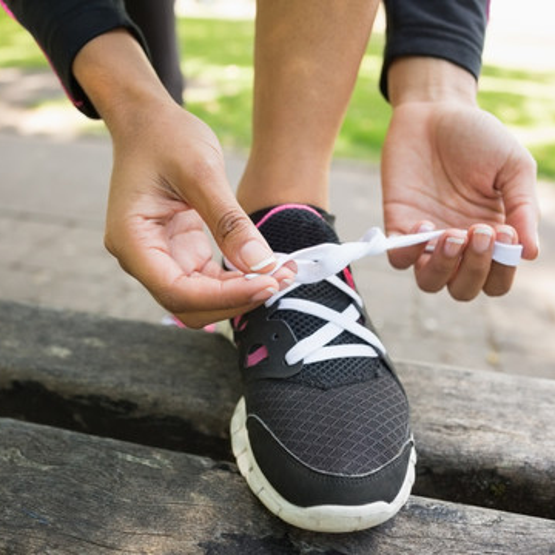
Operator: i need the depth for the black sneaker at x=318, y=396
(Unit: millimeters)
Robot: 525 mm.
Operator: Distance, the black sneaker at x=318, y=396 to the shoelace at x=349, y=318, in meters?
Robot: 0.059 m.
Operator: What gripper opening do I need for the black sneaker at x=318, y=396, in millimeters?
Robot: 89 mm.
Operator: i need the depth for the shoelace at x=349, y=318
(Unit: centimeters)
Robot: 56.3 cm.
